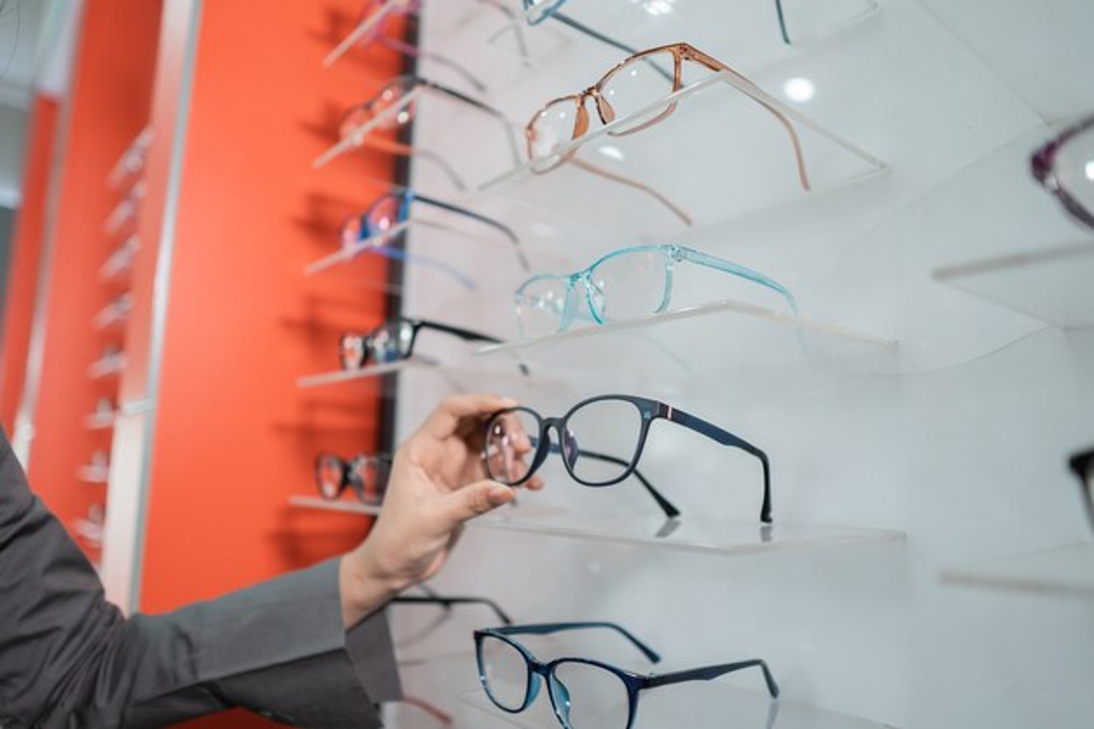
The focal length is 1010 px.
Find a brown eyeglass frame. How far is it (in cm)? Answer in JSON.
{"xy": [664, 114], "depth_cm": 49.5}
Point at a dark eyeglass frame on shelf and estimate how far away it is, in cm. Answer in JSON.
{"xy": [630, 465], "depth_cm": 48.2}
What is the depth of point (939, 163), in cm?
47.8
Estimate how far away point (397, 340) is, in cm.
69.4
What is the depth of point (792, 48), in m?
0.533
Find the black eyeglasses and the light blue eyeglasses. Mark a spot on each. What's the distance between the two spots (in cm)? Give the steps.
Black eyeglasses: at (595, 441), depth ≈ 58.5 cm
Light blue eyeglasses: at (617, 287), depth ≈ 50.4 cm
Gap across the image ≈ 8.3 cm
Depth gap = 58.5 - 50.4 = 8.1 cm
Straight-line distance = √(gap across the image² + depth gap²) = √(8.3² + 8.1²) = 11.6 cm
